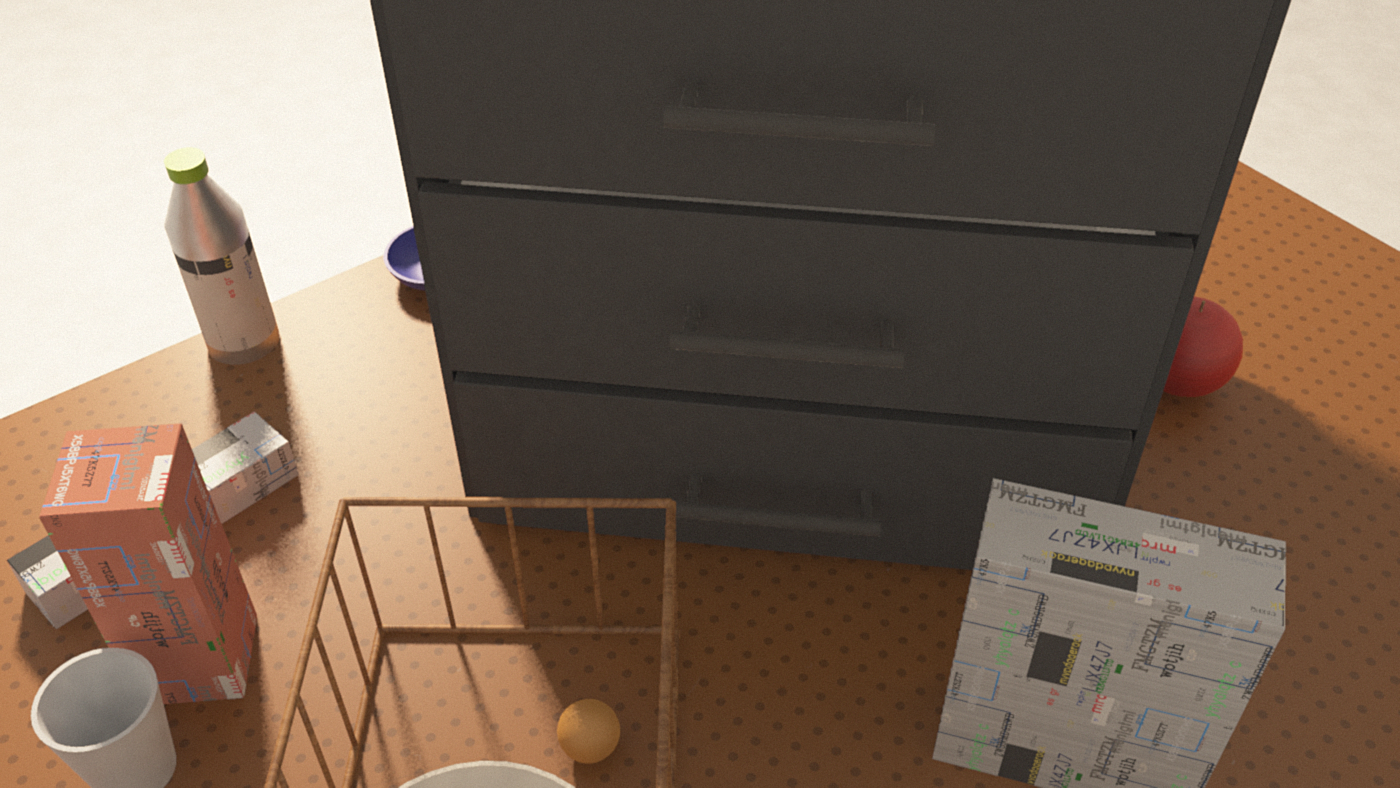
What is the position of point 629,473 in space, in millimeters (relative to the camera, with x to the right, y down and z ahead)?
(-49, 55, 946)

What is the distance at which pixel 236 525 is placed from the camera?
1.02m

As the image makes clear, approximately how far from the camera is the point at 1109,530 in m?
0.74

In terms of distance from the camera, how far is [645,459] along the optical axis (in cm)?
93.4

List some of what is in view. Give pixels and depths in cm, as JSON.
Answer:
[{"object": "cup", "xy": [103, 712], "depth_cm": 86.6}]

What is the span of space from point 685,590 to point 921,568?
171 millimetres

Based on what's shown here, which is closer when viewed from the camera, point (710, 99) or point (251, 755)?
point (710, 99)

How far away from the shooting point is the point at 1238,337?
106.7cm

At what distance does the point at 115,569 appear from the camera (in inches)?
31.79

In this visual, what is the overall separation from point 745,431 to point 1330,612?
1.423ft

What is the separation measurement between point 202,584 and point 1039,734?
0.52 meters

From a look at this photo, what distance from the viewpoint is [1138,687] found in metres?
0.77

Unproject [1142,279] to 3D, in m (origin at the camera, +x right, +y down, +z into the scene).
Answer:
(0.250, -0.065, 0.773)

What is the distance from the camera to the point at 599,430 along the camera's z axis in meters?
0.92

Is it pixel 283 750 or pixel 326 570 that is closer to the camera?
pixel 283 750

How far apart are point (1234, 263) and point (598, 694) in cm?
70.6

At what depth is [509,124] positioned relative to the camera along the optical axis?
0.75m

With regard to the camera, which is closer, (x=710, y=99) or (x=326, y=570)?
(x=710, y=99)
